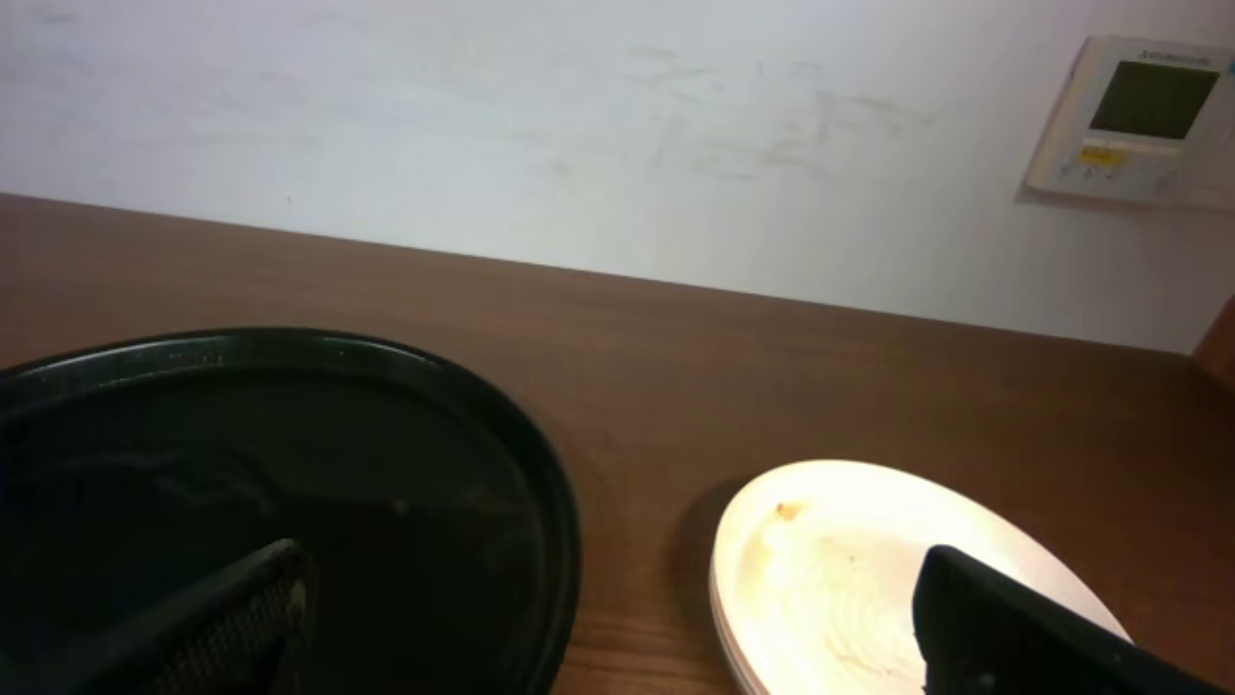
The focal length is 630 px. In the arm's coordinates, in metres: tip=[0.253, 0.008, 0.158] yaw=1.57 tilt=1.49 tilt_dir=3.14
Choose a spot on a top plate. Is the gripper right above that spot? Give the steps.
Top plate: at (869, 578)
Spot straight below the gripper: below the picture
Error right in the picture ≈ 0.150 m
Error up in the picture ≈ 0.157 m
Picture right, in the arm's axes = (cos(yaw), sin(yaw)) = (cos(1.57), sin(1.57)) = (0.001, 1.000)
Picture up, in the arm's axes = (-sin(yaw), cos(yaw)) = (-1.000, 0.001)
Move = error right × picture right + error up × picture up = 0.150 × (0.001, 1.000) + 0.157 × (-1.000, 0.001) = (-0.157, 0.150) m
Goal = tip + move = (0.253, 0.008) + (-0.157, 0.150) = (0.096, 0.158) m
Length of the move = √((-0.157)² + 0.150²) = 0.217 m
Lined up (within 0.02 m)? 0.217 ≥ 0.02, so no
